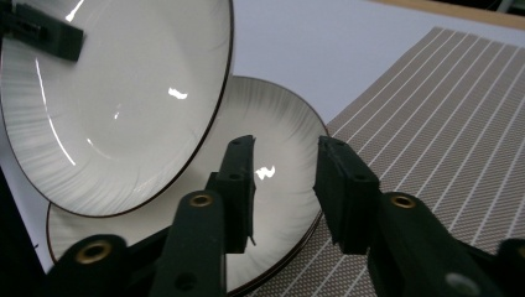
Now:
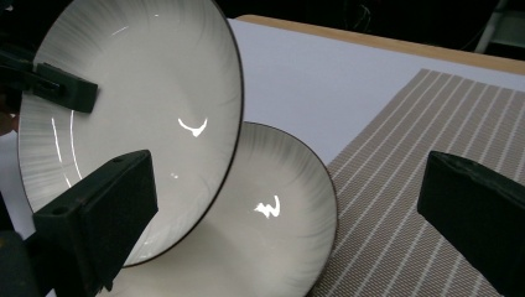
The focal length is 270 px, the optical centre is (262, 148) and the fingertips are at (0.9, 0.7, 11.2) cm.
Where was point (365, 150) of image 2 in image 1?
[367, 110]
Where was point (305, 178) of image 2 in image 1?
[301, 135]
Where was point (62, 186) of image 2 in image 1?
[48, 138]
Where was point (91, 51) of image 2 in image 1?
out of view
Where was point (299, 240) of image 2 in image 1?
[291, 197]
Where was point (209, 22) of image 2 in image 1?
out of view
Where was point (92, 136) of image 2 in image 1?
[79, 87]
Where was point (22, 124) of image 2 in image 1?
[4, 71]
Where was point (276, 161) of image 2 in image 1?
[273, 118]
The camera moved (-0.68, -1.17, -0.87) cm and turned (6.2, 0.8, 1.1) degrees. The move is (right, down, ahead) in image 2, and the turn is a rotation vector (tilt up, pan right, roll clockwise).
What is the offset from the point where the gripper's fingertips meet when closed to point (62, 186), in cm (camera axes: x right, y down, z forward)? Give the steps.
Same point in image 1: (48, 138)
Lens distortion: small
Without the rotation = (48, 138) rotated by (-6.2, -0.8, -1.1) degrees = (41, 172)
Parallax in x = 41 - 62 = -21 px
Pixels from centre = 41 - 262 = -221 px
Depth = (focal length * move right - pixels from centre * move ahead) / parallax = (270 * (-0.68) - (-221) * (-0.87)) / (-21) = (-183.6 - 192.27) / (-21) = -375.87 / (-21) = 17.9 cm
Right of the camera ~ -13.4 cm
Down from the camera ~ 2.6 cm
From the fingertips = (right, down, depth) - fingertips = (-13.4, 2.6, 17.9) - (0.9, 0.7, 11.2) = (-14.3, 1.9, 6.7) cm
Is that point where the fingertips would close? no
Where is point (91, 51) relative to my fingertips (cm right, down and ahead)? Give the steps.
Same point in image 1: out of view, so can't triangulate
Estimated depth ~ 19.1 cm
Right of the camera = (x - centre x) * depth / focal length = (91 - 262) * 19.1 / 270 = -12.1 cm
Down from the camera = (y - centre y) * depth / focal length = (51 - 148) * 19.1 / 270 = -6.9 cm
From the fingertips = (right, down, depth) - fingertips = (-12.1, -6.9, 19.1) - (0.9, 0.7, 11.2) = (-13.0, -7.6, 7.9) cm
Is that point where the fingertips would close? no
